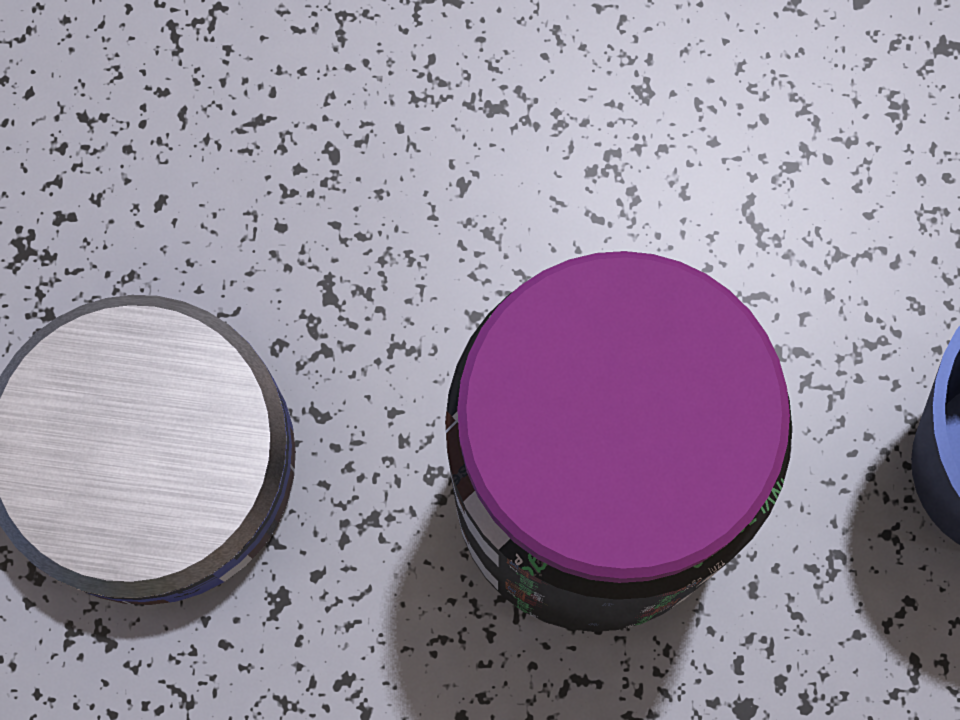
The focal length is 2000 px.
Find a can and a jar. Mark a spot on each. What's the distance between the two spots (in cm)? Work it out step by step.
Can: pixel (142, 450), depth: about 55.1 cm
Jar: pixel (614, 438), depth: about 44.0 cm
Offset in the image plane: about 12.3 cm
Depth offset = 55.1 - 44.0 = 11.1 cm
Straight-line distance = sqrt(offset in the image plane^2 + depth offset^2) = sqrt(12.3^2 + 11.1^2) = 16.6 cm
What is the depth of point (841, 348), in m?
0.591
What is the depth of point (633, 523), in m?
0.436
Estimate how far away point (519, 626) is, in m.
0.576
